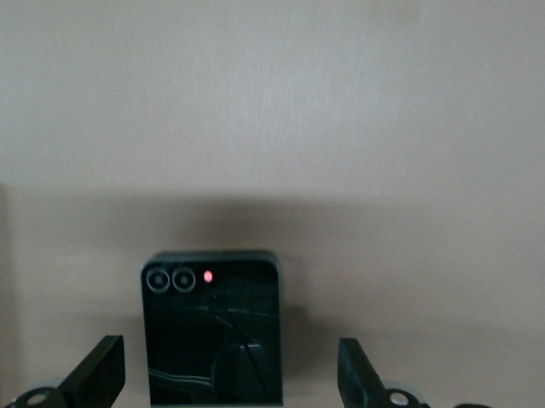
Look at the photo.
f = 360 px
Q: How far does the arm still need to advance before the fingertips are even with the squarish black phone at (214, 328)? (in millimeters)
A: approx. 17 millimeters
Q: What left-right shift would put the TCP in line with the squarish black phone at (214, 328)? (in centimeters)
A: left 1 centimeter
